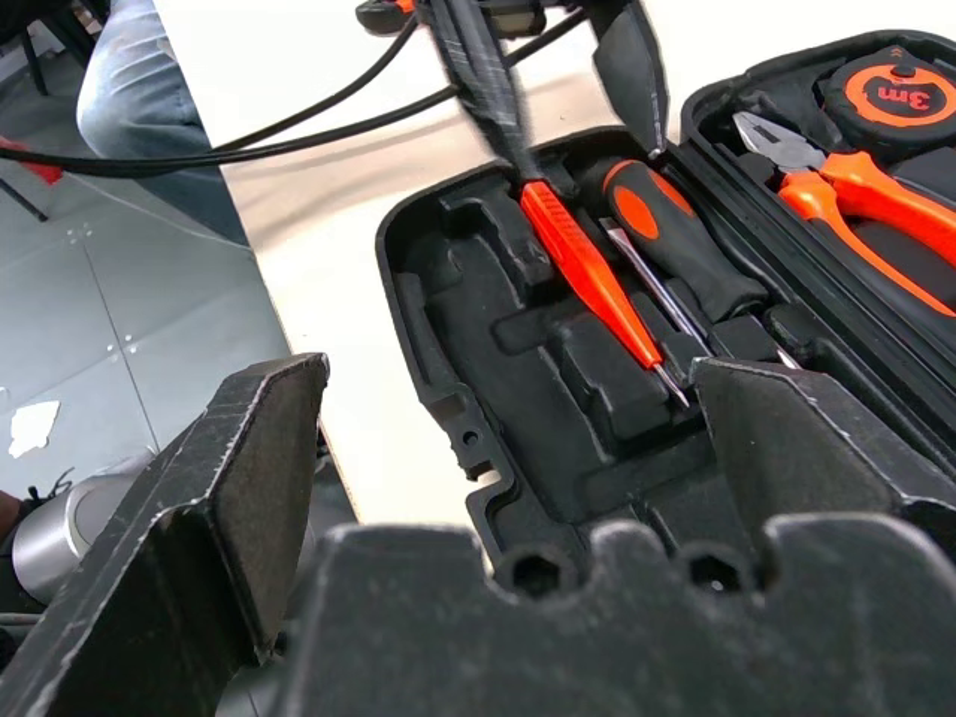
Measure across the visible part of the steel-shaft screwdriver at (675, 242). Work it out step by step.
Physical span ≈ 2.3 cm
Endpoints: (654, 261), (699, 221)
Span in pixels = √((699 − 654)² + (261 − 221)²) = 60 px
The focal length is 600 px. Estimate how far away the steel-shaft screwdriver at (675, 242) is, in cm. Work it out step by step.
Depth = focal length × physical span / span in pixels = 600 × 2.3 / 60 = 23.0 cm
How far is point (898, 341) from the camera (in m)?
0.194
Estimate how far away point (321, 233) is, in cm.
29.4
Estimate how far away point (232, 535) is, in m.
0.061
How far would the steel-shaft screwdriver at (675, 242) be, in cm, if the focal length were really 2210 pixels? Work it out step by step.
Depth = focal length × physical span / span in pixels = 2210 × 2.3 / 60 = 84.7 cm
